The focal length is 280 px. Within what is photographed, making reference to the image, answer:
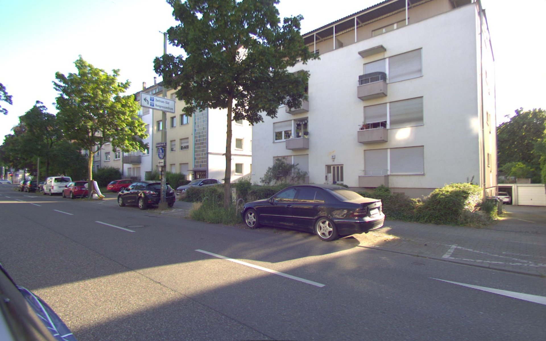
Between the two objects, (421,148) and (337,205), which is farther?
(421,148)

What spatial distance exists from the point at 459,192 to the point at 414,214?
5.50ft

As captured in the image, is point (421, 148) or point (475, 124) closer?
point (475, 124)

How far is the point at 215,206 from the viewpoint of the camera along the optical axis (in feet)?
36.0

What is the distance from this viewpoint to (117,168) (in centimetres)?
4207

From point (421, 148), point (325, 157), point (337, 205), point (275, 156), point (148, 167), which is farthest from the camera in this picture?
point (148, 167)

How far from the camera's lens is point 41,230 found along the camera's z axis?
781cm

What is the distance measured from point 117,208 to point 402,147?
55.0 ft

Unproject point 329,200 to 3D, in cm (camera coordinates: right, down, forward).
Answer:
(154, 76, 723)

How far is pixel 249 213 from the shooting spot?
29.9 ft

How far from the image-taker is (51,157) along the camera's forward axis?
28531 millimetres

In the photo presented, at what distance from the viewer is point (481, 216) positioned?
896 cm

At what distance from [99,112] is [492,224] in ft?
78.3

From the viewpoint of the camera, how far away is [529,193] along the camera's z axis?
30759 millimetres

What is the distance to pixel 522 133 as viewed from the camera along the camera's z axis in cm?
5337

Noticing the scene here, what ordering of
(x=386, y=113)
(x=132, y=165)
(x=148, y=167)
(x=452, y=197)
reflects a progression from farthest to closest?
(x=132, y=165) > (x=148, y=167) > (x=386, y=113) > (x=452, y=197)

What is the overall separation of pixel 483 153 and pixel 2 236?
20.8 metres

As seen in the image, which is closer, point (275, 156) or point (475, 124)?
point (475, 124)

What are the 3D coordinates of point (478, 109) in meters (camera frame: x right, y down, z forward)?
(10.84, -3.01, 14.68)

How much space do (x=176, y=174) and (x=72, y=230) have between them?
2406cm

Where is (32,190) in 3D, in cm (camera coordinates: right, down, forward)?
(-2918, 254, 3507)

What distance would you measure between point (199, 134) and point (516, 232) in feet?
89.0

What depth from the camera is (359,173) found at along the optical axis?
18.8 metres
